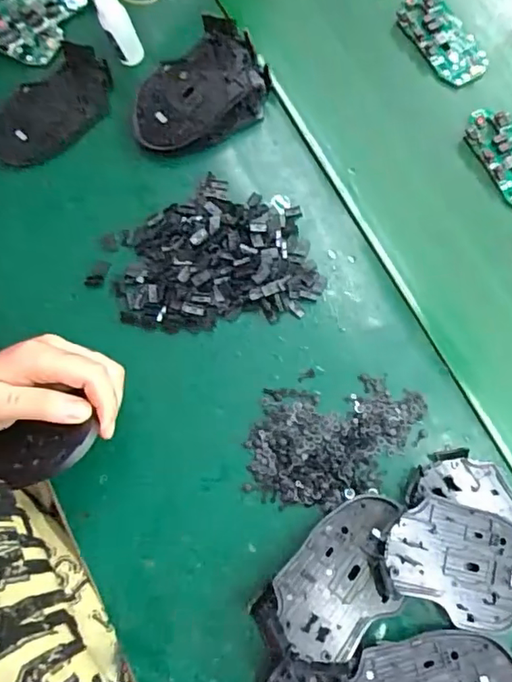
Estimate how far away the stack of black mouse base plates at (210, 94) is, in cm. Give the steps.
Opposite edges: (247, 33), (143, 148)
Physical size ≈ 12.8 cm
Apparent size = √((247 − 143)² + (148 − 33)²) = 155 px
Focal length ≈ 530 px
Depth = focal length × physical size / apparent size = 530 × 12.8 / 155 = 43.8 cm
